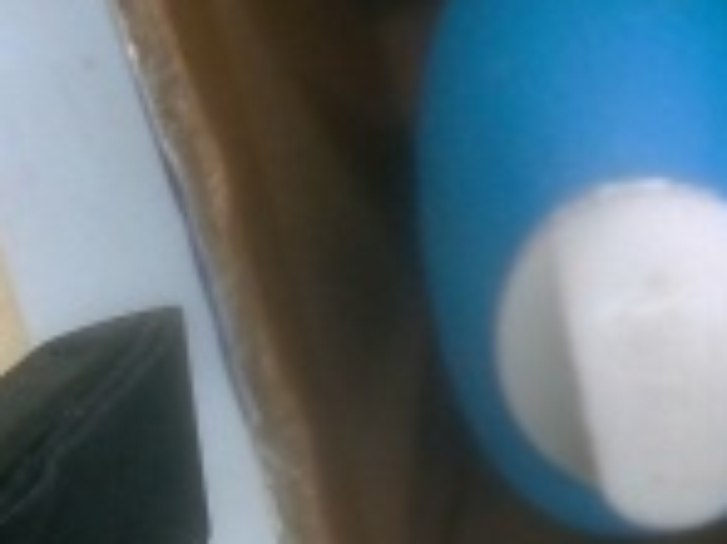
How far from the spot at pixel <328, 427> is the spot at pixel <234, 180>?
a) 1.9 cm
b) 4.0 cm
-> b)
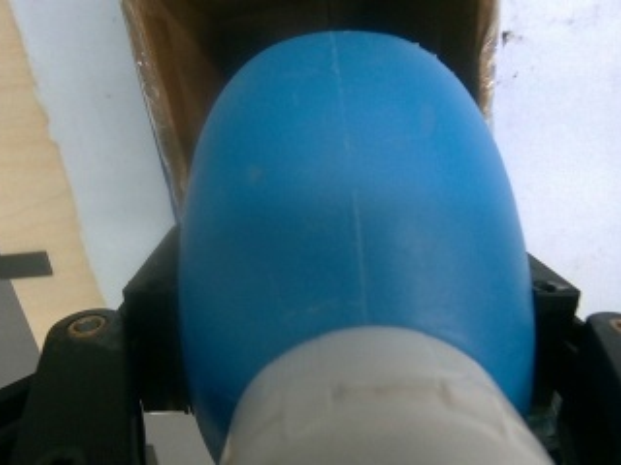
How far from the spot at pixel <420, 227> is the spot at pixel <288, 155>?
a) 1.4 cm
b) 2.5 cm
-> b)
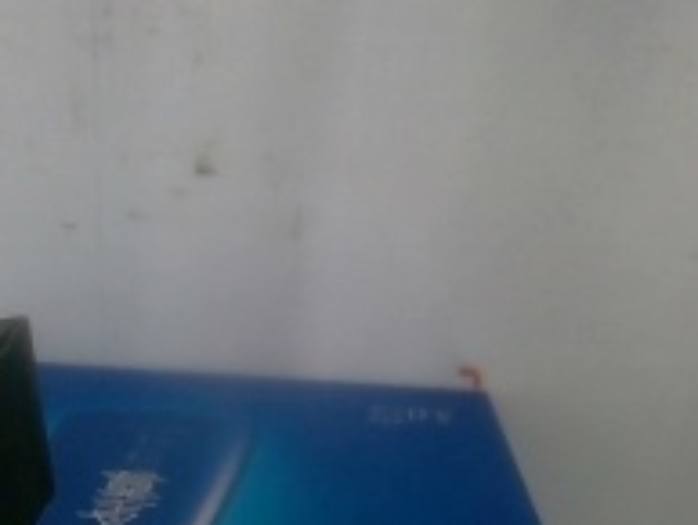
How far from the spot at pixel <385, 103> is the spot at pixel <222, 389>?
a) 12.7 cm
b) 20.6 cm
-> a)
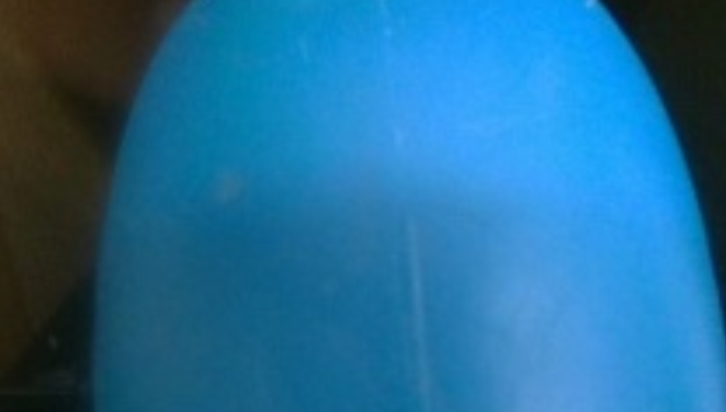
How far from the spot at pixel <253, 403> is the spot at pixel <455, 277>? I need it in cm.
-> 2.1 cm.
